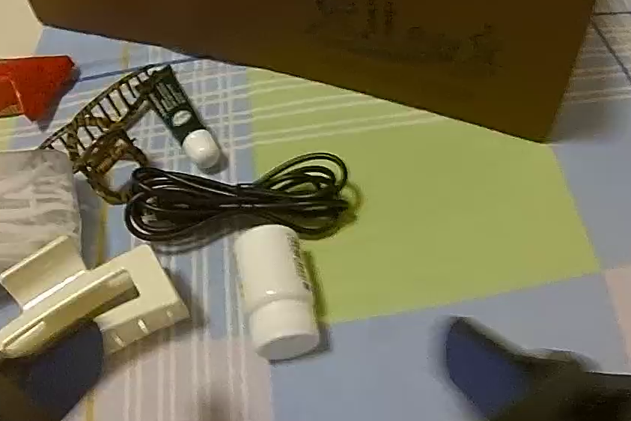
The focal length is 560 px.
**Question:** A time-of-flight sensor at the camera times light round trips. Which gives the shorter round trip: the small white pill bottle at <278, 292> or the red foil snack packet at <16, 90>?
**Answer:** The small white pill bottle.

**Question:** If the red foil snack packet at <16, 90> were pushed to the left in the image, would it end up nearer the photo's centre?
**Answer:** No.

**Question:** Does the small white pill bottle at <278, 292> miss out on being the more distant of it and the red foil snack packet at <16, 90> from the lens?
**Answer:** Yes.

**Question:** Would denying that the red foil snack packet at <16, 90> is to the right of the small white pill bottle at <278, 292> be a mistake?
**Answer:** No.

